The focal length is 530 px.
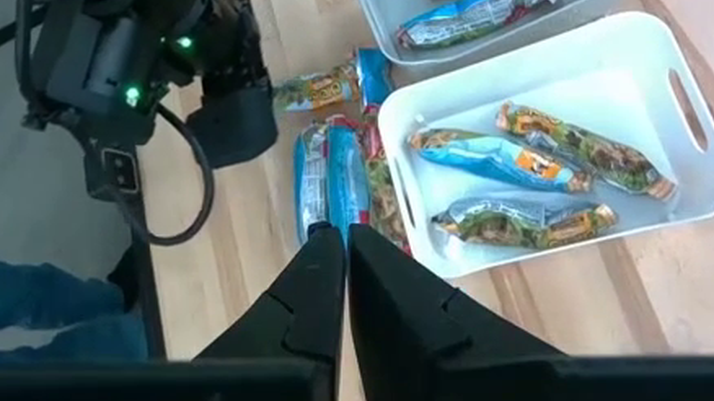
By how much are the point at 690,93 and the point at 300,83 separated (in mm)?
296

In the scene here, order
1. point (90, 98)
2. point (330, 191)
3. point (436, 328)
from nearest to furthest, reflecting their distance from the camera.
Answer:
point (436, 328), point (90, 98), point (330, 191)

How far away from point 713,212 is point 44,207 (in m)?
1.76

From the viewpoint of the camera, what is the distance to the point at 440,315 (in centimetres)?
7.0

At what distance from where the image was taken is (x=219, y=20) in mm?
335

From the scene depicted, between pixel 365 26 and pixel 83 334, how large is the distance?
1.04 meters

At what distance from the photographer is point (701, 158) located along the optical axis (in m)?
0.36

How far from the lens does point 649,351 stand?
0.40 metres

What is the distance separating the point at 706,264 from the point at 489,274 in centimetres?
14.4

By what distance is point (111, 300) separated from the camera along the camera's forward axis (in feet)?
4.62

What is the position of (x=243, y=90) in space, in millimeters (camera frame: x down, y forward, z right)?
(-76, 355, -78)

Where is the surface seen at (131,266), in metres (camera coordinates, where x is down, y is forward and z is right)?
(0.187, 1.467, -0.641)

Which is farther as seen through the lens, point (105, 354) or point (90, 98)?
point (105, 354)

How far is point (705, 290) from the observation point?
39.3 centimetres

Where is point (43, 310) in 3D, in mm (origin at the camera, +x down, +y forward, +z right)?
(249, 1149, -708)

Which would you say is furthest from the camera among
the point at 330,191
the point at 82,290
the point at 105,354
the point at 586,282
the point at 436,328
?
the point at 82,290

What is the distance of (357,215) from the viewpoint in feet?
1.48

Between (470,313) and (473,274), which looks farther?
(473,274)

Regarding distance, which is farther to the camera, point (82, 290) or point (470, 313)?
point (82, 290)

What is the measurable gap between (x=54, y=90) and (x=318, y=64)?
28.8cm

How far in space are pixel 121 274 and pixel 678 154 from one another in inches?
56.64

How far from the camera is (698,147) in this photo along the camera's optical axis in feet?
1.18

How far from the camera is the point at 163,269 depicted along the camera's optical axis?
1.682 feet
